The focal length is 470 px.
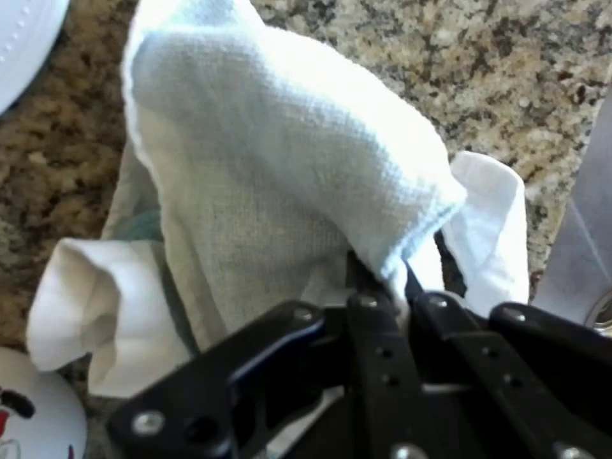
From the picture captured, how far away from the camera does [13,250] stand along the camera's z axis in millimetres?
194

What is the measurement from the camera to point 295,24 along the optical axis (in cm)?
18.4

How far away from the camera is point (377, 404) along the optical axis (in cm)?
8.0

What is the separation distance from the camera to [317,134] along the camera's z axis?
13.8 centimetres

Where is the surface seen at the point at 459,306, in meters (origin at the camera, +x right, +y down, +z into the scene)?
(0.041, 0.021, 0.128)

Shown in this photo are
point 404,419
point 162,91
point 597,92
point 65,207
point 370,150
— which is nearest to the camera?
point 404,419

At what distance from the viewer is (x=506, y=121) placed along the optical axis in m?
0.215

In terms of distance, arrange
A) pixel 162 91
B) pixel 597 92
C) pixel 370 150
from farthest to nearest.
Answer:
pixel 597 92, pixel 162 91, pixel 370 150

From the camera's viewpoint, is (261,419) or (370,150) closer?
(261,419)

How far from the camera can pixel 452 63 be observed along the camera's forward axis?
201mm

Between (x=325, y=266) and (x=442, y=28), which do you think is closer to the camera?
(x=325, y=266)

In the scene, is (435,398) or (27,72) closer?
(435,398)

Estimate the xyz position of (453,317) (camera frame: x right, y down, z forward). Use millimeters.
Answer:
(38, 23, 121)

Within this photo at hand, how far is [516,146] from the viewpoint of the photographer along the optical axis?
0.221 meters

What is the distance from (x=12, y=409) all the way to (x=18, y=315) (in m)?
0.042

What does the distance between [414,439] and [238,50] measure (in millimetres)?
120

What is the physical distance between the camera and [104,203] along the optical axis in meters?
0.193

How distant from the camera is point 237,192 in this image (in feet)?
0.524

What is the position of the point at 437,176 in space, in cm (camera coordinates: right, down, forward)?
(3.7, -1.5, 13.2)

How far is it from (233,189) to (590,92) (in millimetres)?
172

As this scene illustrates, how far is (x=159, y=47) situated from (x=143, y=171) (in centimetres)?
4.8

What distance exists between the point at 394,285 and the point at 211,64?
89 mm

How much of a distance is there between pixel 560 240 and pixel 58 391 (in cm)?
44.2
